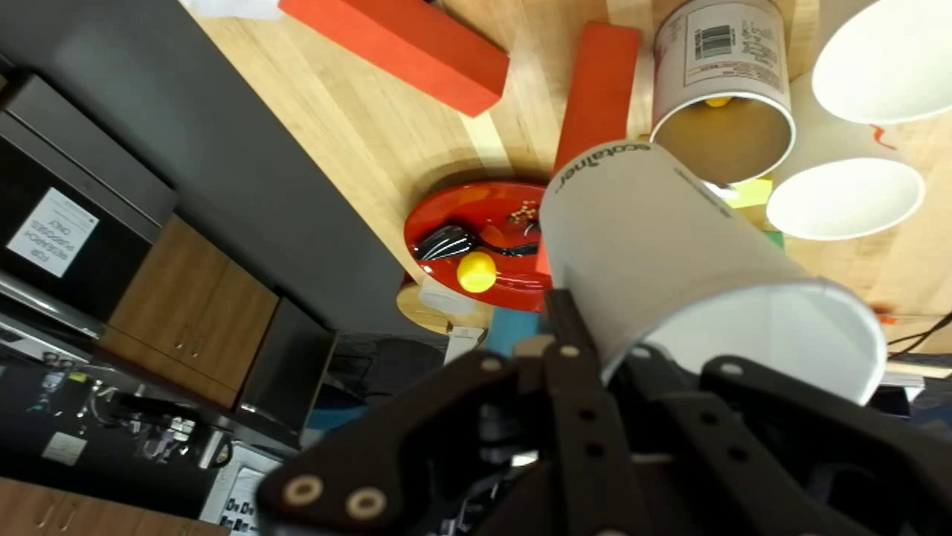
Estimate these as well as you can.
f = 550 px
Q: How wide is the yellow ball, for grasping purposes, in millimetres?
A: 45
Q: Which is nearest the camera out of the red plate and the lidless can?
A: lidless can
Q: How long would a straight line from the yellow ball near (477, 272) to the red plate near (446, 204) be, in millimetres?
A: 106
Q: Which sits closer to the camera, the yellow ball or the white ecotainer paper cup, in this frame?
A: white ecotainer paper cup
